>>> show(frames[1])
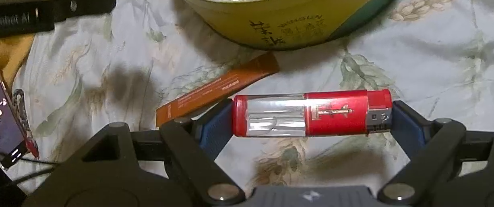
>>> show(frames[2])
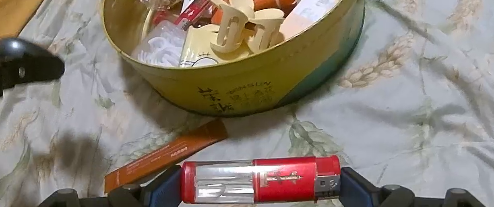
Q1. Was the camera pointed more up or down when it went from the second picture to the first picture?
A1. down

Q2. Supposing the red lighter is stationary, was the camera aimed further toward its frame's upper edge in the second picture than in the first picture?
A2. yes

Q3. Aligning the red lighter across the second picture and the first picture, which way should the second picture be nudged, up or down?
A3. up

